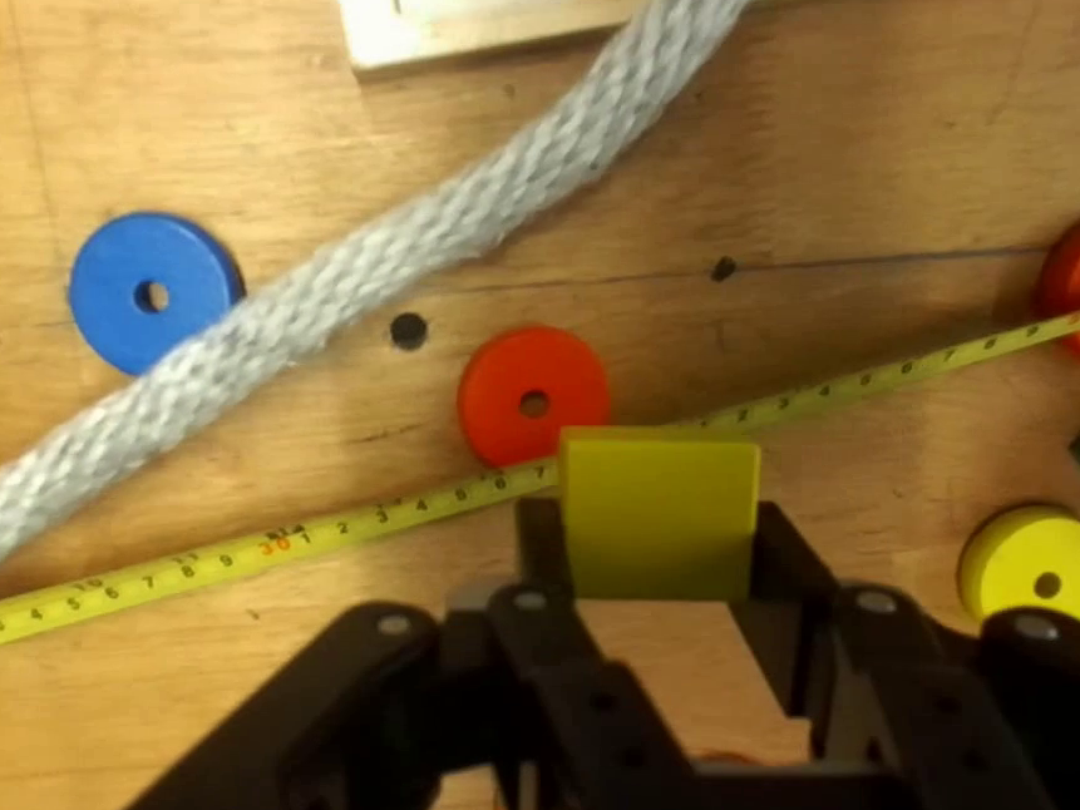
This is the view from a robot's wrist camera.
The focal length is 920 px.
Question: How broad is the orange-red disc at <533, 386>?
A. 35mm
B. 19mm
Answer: A.

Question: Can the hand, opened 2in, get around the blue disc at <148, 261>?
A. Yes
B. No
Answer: A.

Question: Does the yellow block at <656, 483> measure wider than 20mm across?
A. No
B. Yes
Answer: B.

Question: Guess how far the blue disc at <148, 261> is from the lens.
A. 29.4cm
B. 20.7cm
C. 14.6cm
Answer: B.

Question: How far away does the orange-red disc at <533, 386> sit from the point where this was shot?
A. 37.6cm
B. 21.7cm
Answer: B.

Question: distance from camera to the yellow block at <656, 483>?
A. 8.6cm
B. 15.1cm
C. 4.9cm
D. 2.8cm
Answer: B.

